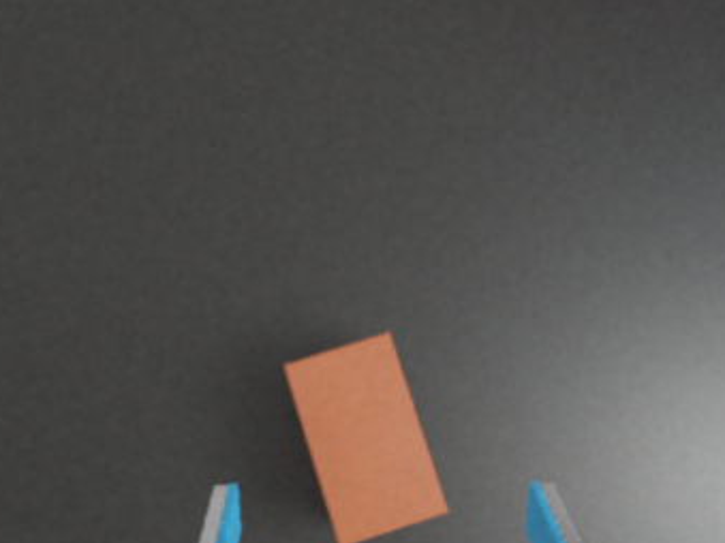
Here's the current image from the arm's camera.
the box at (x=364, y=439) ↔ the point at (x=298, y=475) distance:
6.2 cm
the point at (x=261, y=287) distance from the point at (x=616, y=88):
18.6 cm
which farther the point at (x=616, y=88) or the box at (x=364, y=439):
the point at (x=616, y=88)
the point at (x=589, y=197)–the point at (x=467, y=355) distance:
9.1 cm
